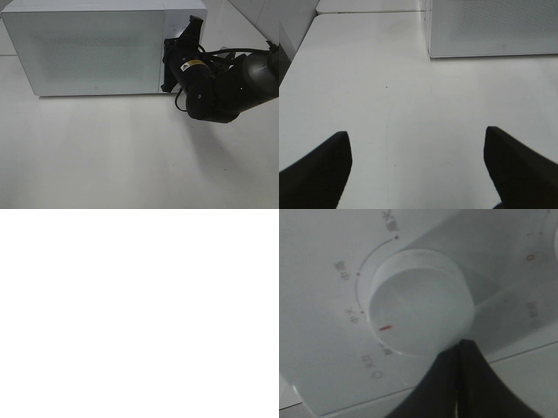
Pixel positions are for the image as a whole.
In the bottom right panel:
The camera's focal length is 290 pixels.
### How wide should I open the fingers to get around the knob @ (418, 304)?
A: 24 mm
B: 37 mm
B

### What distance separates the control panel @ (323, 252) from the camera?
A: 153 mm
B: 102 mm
B

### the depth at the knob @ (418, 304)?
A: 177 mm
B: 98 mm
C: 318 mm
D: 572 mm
B

